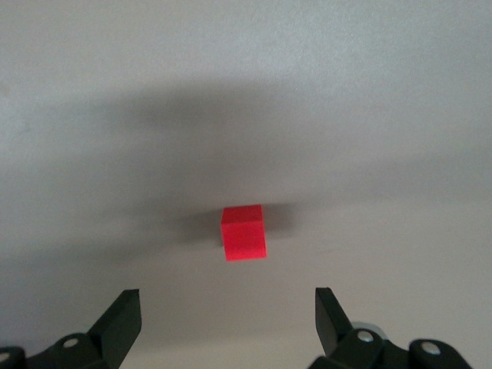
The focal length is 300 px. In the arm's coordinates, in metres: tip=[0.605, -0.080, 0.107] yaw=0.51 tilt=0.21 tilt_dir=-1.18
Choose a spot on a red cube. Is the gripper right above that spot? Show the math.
Red cube: at (244, 231)
Going straight down, the gripper lands at: (235, 226)
Offset right in the picture: about 0.007 m
Offset up in the picture: about -0.005 m
Picture right, in the arm's axes = (cos(yaw), sin(yaw)) = (cos(0.51), sin(0.51)) = (0.873, 0.488)
Picture up, in the arm's axes = (-sin(yaw), cos(yaw)) = (-0.488, 0.873)
Move = offset right * picture right + offset up * picture up = 0.007 * (0.873, 0.488) + (-0.005) * (-0.488, 0.873) = (0.009, -0.001) m
New position = tip + move = (0.605, -0.080) + (0.009, -0.001) = (0.614, -0.081) m
Length of the move = sqrt(0.009^2 + (-0.001)^2) = 0.009 m
Lined up (within 0.02 m)? 0.009 < 0.02, so yes
